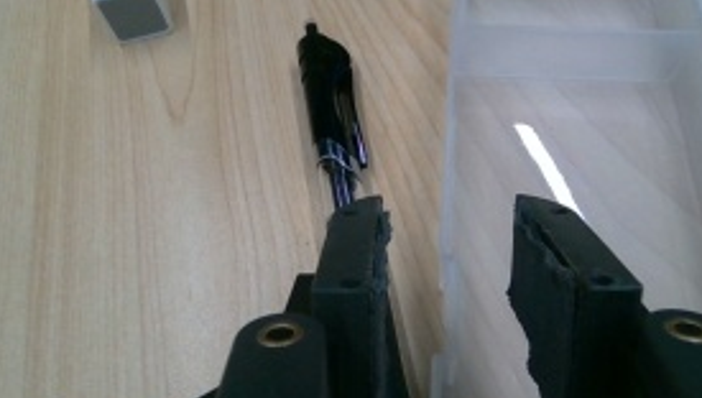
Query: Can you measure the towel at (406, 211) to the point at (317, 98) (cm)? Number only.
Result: not in this picture
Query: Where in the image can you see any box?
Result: (629, 88)
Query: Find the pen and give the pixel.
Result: (333, 98)
